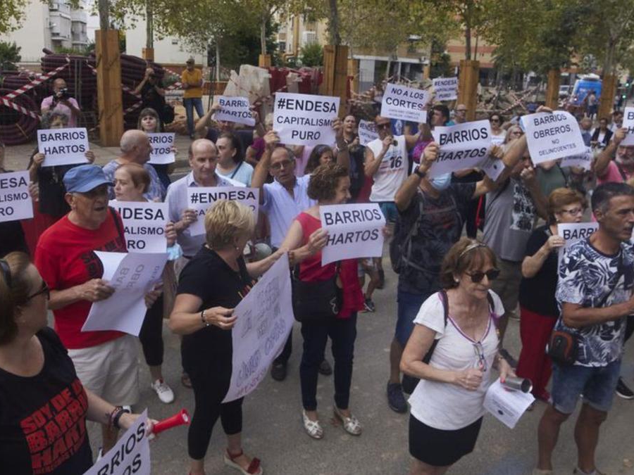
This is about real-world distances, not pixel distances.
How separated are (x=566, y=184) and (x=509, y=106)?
66.1 feet

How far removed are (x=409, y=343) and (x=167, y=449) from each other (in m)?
1.97

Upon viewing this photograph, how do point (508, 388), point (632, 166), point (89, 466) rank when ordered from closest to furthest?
point (89, 466)
point (508, 388)
point (632, 166)

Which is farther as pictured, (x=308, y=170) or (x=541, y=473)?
(x=308, y=170)

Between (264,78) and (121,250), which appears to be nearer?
(121,250)

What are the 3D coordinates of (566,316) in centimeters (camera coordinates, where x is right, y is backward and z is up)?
(140, -319, -44)

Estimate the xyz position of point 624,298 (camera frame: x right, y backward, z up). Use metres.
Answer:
(1.74, -3.20, -0.34)

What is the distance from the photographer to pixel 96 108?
15446 millimetres

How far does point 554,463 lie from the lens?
3847mm

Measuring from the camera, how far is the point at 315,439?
4038 mm

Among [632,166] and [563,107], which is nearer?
[632,166]

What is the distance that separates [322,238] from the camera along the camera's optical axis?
3516mm

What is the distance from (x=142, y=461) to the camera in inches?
84.9

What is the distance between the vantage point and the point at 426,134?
628 cm

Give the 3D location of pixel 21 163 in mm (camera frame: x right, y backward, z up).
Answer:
(-6120, -12133, 1534)

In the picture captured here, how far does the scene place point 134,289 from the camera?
10.7 ft

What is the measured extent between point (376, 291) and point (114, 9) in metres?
24.6

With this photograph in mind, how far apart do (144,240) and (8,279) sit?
1.95m

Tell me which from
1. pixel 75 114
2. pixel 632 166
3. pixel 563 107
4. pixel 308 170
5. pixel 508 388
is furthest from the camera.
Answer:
pixel 563 107

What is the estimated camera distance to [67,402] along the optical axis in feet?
7.06

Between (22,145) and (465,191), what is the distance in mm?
12941

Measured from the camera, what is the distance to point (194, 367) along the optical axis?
3.20 m

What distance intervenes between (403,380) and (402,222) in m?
1.17
